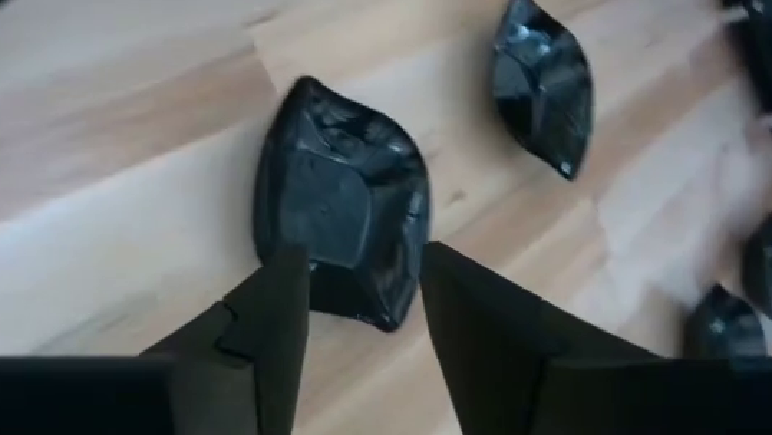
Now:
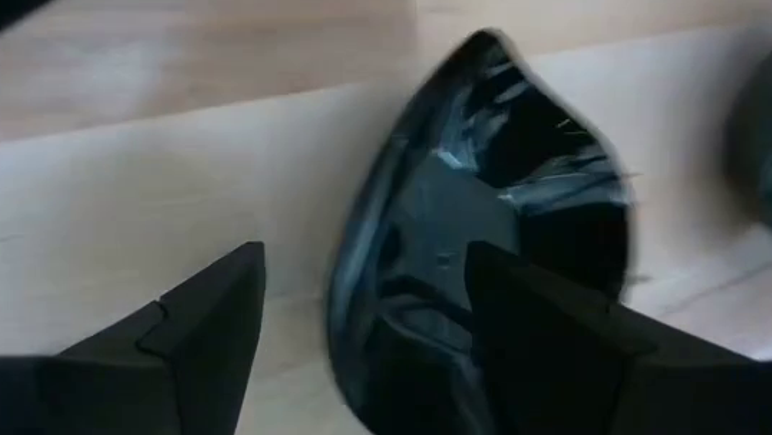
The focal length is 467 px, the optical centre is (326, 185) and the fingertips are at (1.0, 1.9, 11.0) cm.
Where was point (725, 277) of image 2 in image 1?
[514, 183]
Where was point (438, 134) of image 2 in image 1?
[289, 138]
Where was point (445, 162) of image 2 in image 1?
[309, 151]
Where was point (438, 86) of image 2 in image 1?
[283, 113]
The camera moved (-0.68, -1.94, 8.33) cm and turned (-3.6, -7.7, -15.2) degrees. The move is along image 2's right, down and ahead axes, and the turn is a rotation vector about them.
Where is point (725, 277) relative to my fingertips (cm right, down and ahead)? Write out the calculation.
Same point in image 1: (514, 183)
Lens distortion: small
Corrected for the turn = (514, 183) rotated by (3.6, 7.7, 15.2) degrees = (588, 214)
Shift in x = 588 - 725 = -137 px
Pixels from centre = 588 - 326 = 262 px
Depth = (focal length * move right - pixels from centre * move ahead) / shift = (467 * (-0.68) - 262 * 8.33) / (-137) = (-317.56 - 2182.46) / (-137) = -2500.02 / (-137) = 18.2 cm
Right of the camera ≈ 15.8 cm
Down from the camera ≈ 3.6 cm
From the fingertips = (right, down, depth) - fingertips = (15.8, 3.6, 18.2) - (1.0, 1.9, 11.0) = (14.8, 1.7, 7.2) cm
Is that point where the fingertips would close? no
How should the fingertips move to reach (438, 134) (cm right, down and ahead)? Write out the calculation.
Same point in image 1: (289, 138)
Lens distortion: small
Corrected for the turn = (289, 138) rotated by (3.6, 7.7, 15.2) degrees = (369, 109)
Shift in x = 369 - 438 = -69 px
Pixels from centre = 369 - 326 = 43 px
Depth = (focal length * move right - pixels from centre * move ahead) / shift = (467 * (-0.68) - 43 * 8.33) / (-69) = (-317.56 - 358.19) / (-69) = -675.75 / (-69) = 9.8 cm
Right of the camera = (x - centre x) * depth / focal length = (438 - 326) * 9.8 / 467 = 2.4 cm
Down from the camera = (y - centre y) * depth / focal length = (134 - 185) * 9.8 / 467 = -1.1 cm
From the fingertips = (right, down, depth) - fingertips = (2.4, -1.1, 9.8) - (1.0, 1.9, 11.0) = (1.4, -3.0, -1.2) cm
Is that point where the fingertips would close? no
